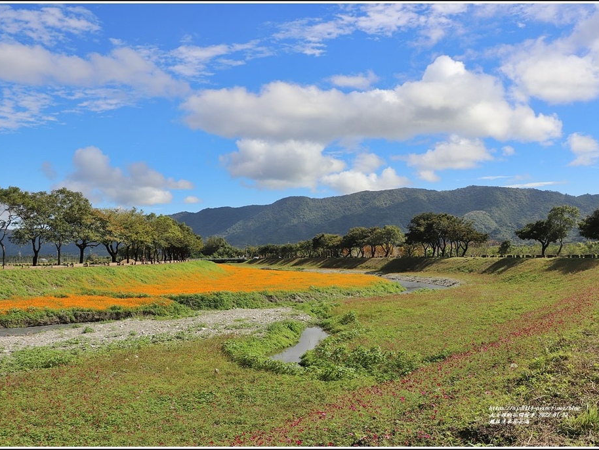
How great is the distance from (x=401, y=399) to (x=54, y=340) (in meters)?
22.0

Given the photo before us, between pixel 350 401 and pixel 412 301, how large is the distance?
28.0 metres

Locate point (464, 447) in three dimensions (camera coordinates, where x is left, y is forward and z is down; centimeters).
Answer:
(-368, 965, 499)

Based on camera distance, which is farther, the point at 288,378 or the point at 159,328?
the point at 159,328

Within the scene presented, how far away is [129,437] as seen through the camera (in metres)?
11.6

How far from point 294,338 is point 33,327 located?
822 inches

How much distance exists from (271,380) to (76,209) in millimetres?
66002

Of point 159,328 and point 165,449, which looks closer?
point 165,449

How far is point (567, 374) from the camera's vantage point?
509 inches

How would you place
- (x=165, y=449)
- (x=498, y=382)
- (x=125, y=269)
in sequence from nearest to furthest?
(x=165, y=449)
(x=498, y=382)
(x=125, y=269)

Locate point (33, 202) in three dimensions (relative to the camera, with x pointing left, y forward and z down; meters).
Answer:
(39.98, 62.93, -3.32)

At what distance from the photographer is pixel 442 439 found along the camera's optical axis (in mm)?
10367

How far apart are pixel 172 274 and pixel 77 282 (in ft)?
87.8

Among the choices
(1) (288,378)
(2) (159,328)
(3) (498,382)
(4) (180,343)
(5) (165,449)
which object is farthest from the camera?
(2) (159,328)

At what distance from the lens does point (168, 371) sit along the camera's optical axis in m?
18.2

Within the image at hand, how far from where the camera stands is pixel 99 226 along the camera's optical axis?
254 feet

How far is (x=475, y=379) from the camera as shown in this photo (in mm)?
14464

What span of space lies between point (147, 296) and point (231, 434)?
35359 mm

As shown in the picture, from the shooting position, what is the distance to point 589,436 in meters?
9.47

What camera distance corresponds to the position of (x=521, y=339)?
18.8 metres

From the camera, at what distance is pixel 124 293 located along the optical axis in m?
46.1

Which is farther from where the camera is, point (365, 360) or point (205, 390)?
point (365, 360)

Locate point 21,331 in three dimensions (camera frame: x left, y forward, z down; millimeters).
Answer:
(20376, 30605, 7800)
